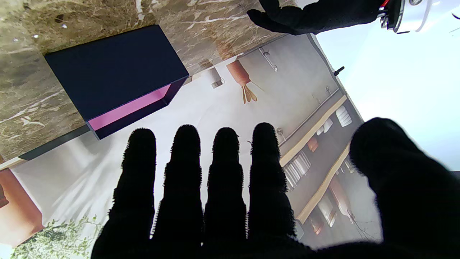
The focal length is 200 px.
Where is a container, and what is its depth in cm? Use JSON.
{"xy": [115, 68], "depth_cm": 20.9}
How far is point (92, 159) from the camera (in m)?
0.506
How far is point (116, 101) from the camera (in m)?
0.205
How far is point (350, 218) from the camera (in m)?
0.888
